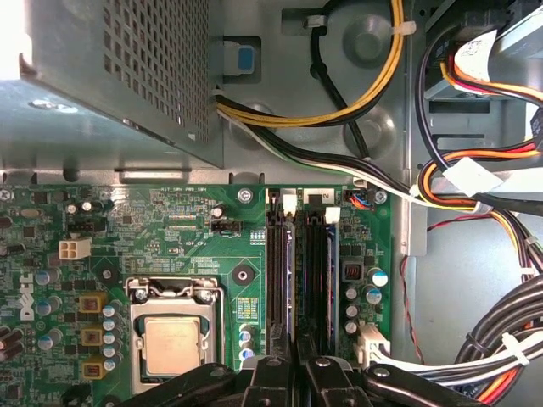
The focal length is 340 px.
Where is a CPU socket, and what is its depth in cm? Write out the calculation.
Location: (173, 335)
Edges: (131, 335), (224, 329)
Apparent span = √((224 - 131)² + (335 - 329)²) = 93 px
Actual span ≈ 5.0 cm
Depth = focal length · actual span / apparent span = 340 · 5.0 / 93 = 18.3 cm
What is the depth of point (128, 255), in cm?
18.4
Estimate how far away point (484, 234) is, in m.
0.196
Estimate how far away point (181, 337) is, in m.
0.179
